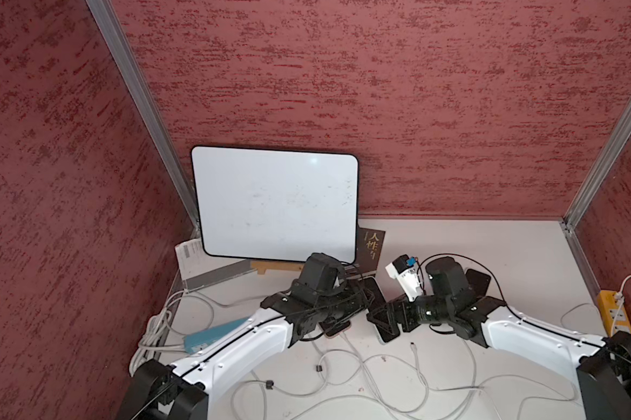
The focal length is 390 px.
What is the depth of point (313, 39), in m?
0.853
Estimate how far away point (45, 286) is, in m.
0.682
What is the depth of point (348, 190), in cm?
97.2
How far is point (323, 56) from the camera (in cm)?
88.1
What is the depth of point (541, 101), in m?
0.970
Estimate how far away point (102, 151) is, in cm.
82.6
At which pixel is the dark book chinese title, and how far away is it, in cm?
(370, 240), 116.0 cm
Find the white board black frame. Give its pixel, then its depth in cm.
(253, 203), 100.7 cm
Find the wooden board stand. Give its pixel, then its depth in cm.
(262, 267), 109.1 cm
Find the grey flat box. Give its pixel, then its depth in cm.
(199, 272), 108.8 cm
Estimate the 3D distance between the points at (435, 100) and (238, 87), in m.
0.478
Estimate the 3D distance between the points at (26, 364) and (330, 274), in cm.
51.9
